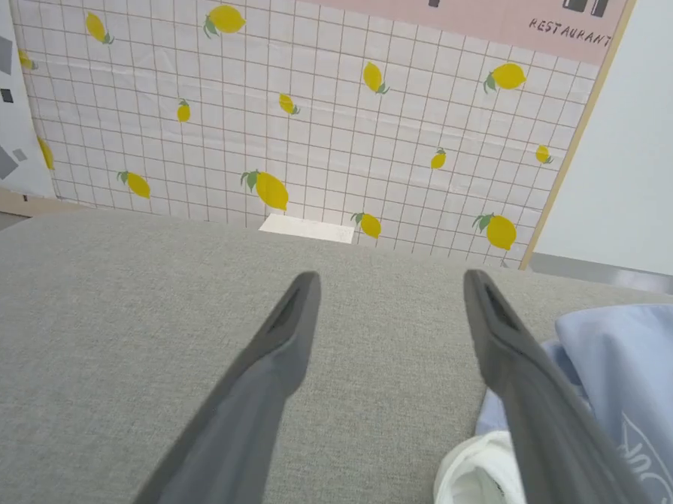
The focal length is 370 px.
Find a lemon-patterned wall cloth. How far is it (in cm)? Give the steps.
Location: (229, 111)
Endpoints: (26, 77), (561, 159)
Span in the image = sqrt((561 - 26)**2 + (159 - 77)**2) = 541 px
True span ~ 123.8 cm
Distance from the camera = focal length * true span / span in the image = 370 * 123.8 / 541 = 84.7 cm
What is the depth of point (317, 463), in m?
0.20
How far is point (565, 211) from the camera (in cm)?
109.6
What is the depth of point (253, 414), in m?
0.07
